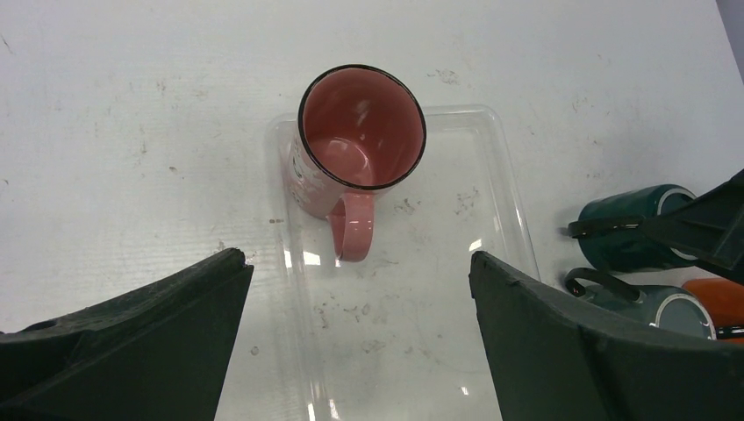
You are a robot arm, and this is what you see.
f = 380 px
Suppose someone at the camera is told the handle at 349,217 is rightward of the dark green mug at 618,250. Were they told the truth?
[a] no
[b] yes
a
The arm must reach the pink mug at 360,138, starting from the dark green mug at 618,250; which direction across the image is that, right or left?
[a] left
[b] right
a
